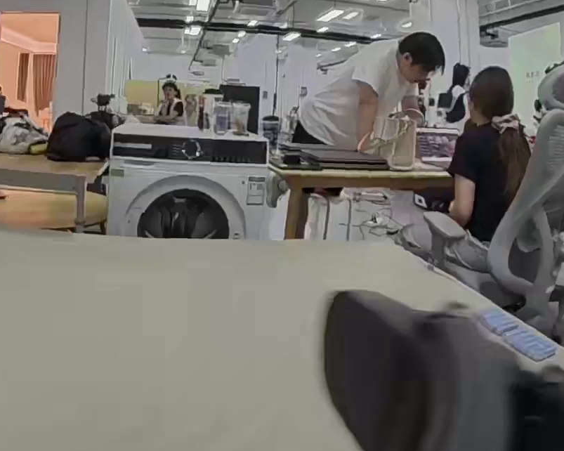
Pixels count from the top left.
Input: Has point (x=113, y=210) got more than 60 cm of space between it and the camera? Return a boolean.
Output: true
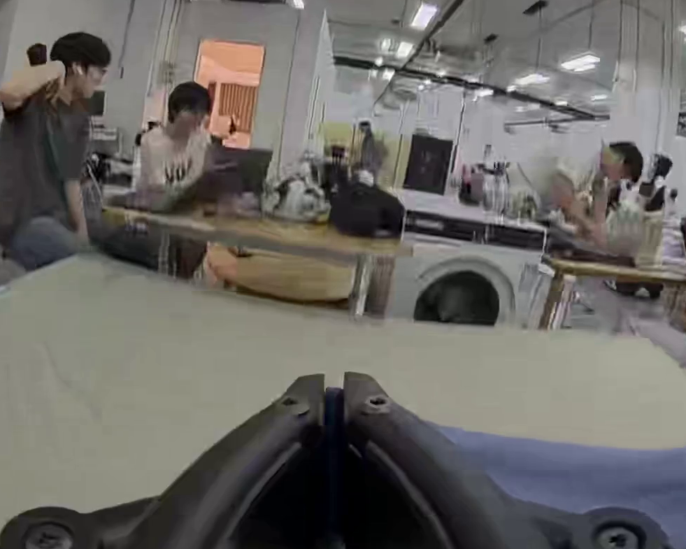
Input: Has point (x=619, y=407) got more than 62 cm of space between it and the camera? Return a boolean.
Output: true
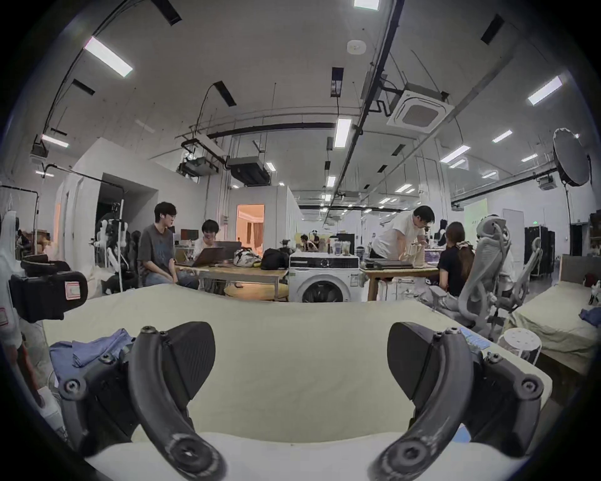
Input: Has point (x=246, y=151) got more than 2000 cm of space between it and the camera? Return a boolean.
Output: false
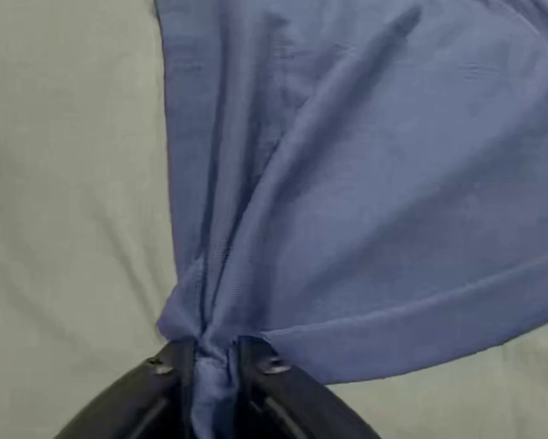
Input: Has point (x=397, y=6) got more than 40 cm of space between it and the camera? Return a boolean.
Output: false
